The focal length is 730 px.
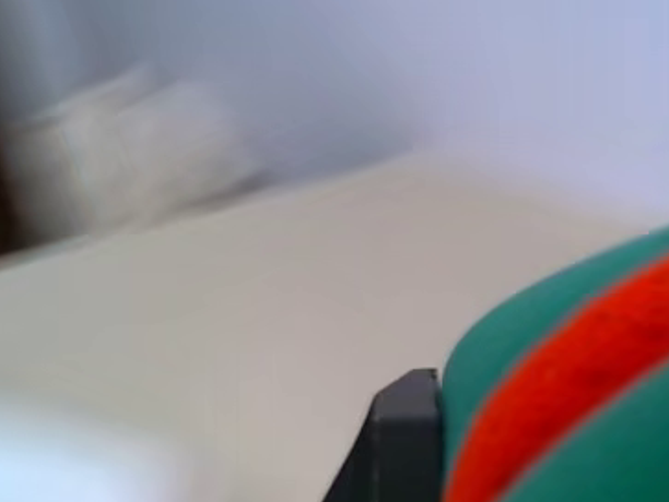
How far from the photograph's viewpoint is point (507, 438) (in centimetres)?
5.9

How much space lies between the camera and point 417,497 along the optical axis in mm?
51

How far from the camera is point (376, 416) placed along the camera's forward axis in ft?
0.20

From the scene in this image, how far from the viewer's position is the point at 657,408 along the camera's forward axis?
0.07m

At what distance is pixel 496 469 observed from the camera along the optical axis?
5.8 centimetres

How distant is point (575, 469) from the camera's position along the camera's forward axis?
0.07 meters

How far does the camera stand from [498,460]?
58 millimetres

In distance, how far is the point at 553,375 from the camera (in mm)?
62
